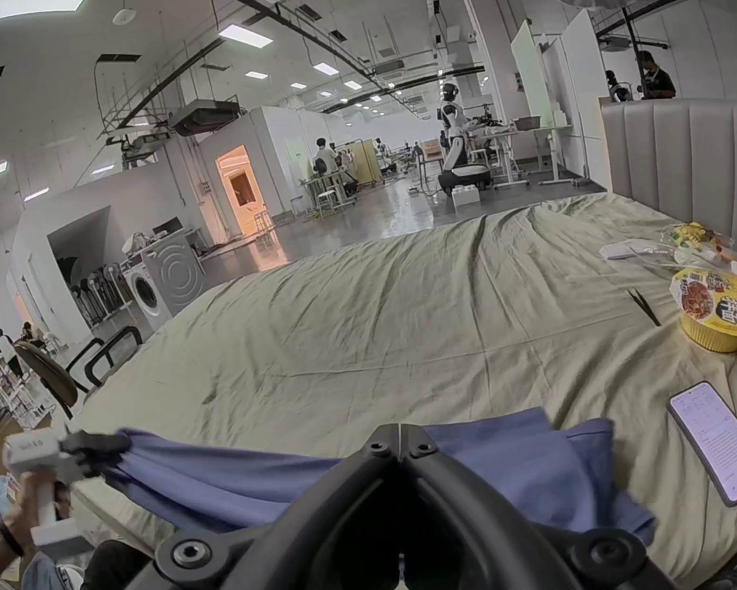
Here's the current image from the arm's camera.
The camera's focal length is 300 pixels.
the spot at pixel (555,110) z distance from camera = 269 cm.
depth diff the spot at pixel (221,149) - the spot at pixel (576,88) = 459 cm.
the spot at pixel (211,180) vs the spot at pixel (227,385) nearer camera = The spot at pixel (227,385).
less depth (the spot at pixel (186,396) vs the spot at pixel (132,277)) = The spot at pixel (186,396).
